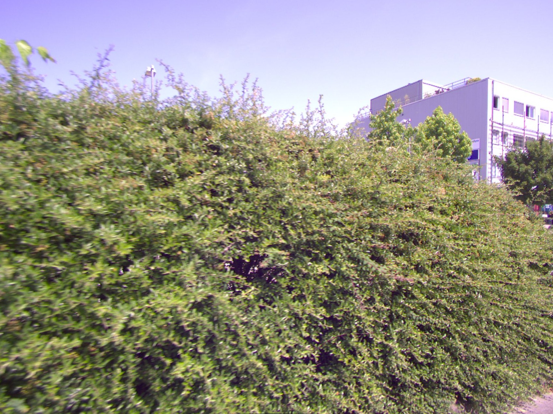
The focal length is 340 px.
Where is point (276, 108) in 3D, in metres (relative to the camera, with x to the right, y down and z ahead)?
(0.00, -0.71, 2.56)

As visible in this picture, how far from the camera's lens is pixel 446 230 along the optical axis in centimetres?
223

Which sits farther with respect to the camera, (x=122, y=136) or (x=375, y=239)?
(x=122, y=136)

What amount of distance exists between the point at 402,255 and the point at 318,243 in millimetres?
619

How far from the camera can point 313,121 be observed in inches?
97.9

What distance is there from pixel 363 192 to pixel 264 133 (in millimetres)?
692

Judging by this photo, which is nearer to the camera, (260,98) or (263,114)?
(260,98)

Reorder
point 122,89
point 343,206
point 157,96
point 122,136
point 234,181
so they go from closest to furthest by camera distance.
point 234,181, point 343,206, point 122,89, point 157,96, point 122,136

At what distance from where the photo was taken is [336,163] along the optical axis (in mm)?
2124

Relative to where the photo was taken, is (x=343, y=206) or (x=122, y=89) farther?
(x=122, y=89)

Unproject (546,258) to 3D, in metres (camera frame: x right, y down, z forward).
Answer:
(2.44, 0.45, 3.10)

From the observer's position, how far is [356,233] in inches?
73.9

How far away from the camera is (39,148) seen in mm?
1620

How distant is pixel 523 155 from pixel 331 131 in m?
32.6

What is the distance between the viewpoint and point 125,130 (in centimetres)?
3064

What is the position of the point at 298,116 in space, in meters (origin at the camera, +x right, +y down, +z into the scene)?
(0.16, -0.64, 2.51)

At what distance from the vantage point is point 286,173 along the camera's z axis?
192cm

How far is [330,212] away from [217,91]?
1.16 m

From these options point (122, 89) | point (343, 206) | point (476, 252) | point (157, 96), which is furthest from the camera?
point (476, 252)

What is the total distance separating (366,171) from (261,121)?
0.77m

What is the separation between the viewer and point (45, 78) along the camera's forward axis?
1.79 meters

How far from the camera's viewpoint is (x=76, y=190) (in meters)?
1.62

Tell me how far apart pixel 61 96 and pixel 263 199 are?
1.29 m
